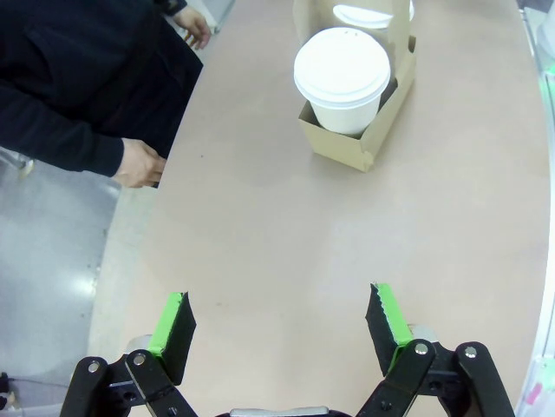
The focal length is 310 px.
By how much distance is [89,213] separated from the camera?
184.9cm

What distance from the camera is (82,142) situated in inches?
18.36

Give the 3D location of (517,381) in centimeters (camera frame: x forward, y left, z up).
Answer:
(27.2, -30.3, -21.3)

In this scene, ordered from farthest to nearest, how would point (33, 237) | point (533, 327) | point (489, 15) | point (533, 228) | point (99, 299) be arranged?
point (33, 237) > point (99, 299) > point (489, 15) > point (533, 228) > point (533, 327)

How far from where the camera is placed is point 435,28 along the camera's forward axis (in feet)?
1.40

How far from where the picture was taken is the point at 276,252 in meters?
0.42

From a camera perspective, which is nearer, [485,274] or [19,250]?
[485,274]

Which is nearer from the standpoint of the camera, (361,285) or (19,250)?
(361,285)

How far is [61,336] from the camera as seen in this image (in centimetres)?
170.0

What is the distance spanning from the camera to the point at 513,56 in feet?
1.21

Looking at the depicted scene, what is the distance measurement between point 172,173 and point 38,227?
201.7cm

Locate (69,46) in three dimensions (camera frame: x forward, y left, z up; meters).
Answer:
(0.396, 0.351, 0.281)

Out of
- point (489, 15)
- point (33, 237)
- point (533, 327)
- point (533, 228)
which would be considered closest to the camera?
point (533, 327)

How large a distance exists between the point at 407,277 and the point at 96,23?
0.64m

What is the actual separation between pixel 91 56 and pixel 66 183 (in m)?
1.91

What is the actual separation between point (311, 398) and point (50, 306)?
2.25m

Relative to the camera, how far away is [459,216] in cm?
35.4

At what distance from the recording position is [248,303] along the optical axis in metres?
0.42

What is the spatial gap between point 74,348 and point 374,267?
210.3 centimetres

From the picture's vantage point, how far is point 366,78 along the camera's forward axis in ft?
0.82

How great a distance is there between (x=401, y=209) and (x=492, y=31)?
380mm

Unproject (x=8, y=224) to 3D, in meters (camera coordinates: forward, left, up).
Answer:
(1.577, 1.829, -0.078)

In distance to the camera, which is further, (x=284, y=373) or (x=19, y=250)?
(x=19, y=250)
